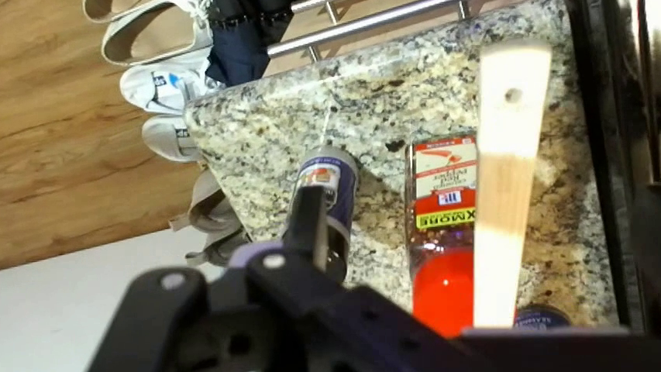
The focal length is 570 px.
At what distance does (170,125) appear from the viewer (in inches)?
32.87

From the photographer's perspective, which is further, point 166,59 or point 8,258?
point 8,258

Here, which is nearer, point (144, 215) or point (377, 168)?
point (377, 168)

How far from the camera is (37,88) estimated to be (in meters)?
1.325

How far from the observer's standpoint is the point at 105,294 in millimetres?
1424

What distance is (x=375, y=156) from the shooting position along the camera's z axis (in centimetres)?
41.1

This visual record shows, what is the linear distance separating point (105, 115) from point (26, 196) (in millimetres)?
358

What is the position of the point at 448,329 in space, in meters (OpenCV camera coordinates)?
(0.059, 0.071, 0.283)

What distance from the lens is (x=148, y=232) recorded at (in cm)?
154.9

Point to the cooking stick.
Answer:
(509,190)

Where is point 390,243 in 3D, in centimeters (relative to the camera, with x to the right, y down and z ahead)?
(4.8, 4.6, 45.5)

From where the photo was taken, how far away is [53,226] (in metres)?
1.570

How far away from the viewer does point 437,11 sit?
0.424 m

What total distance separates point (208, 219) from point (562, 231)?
54.0 cm

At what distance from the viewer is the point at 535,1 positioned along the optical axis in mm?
346

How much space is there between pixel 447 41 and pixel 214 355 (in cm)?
28.8

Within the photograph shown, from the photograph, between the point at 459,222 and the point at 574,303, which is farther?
the point at 574,303

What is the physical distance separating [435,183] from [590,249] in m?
0.181
